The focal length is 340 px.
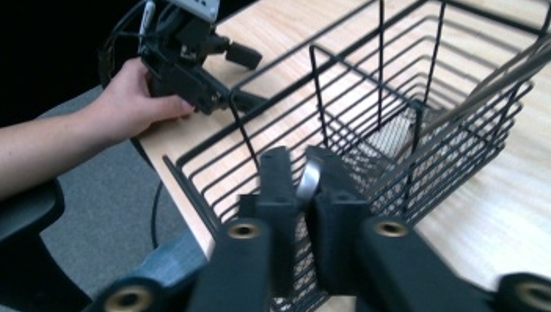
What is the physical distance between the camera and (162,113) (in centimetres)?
35.1

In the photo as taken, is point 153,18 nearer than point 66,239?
Yes

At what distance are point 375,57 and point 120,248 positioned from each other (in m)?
0.99

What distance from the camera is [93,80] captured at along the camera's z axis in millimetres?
1315

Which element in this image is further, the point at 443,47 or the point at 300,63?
the point at 300,63

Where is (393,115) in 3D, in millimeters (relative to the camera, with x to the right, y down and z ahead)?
(104, -36, 304)

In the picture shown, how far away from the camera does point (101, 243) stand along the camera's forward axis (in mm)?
1082

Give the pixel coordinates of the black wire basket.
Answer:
(375, 104)

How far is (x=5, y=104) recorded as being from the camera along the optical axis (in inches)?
45.79

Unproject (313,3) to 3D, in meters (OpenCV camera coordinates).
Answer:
(0.053, -0.214, 0.475)

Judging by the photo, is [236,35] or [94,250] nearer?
[236,35]

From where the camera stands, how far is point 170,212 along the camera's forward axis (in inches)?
42.75

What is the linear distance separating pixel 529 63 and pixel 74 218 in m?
1.33

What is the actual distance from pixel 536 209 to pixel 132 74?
374mm

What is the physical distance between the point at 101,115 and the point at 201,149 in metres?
0.21

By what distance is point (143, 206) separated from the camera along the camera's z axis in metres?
1.13

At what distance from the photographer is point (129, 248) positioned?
3.445 feet

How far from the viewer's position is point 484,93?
144mm
